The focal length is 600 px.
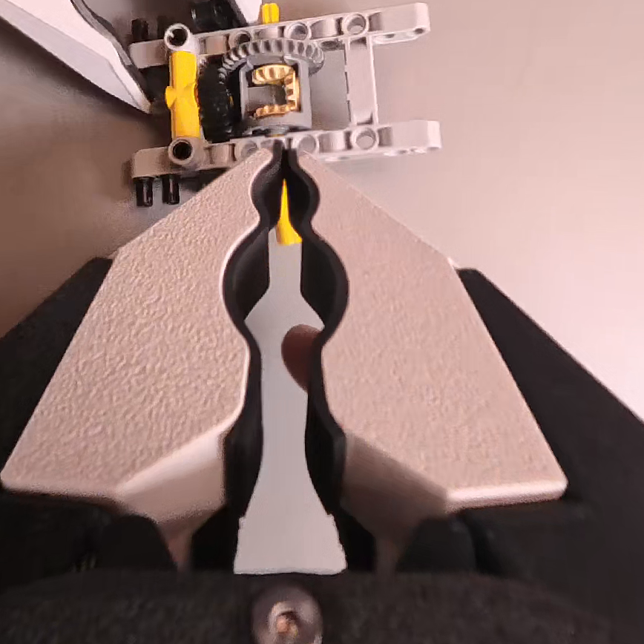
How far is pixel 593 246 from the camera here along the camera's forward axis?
0.182 metres

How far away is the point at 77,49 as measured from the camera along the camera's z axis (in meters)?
0.141

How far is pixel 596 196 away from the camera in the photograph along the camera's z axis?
0.181m

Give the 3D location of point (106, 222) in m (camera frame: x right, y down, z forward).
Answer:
(-0.065, -0.031, 0.174)

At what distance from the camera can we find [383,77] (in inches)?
6.91

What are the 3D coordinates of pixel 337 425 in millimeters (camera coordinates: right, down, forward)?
(2, 11, 75)

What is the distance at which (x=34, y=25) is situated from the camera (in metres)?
0.134

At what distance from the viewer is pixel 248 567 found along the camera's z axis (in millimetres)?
181

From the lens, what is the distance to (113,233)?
0.174 metres

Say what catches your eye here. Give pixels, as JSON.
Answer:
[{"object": "yellow axle", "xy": [286, 215]}]

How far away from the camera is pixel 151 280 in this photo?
0.298 feet
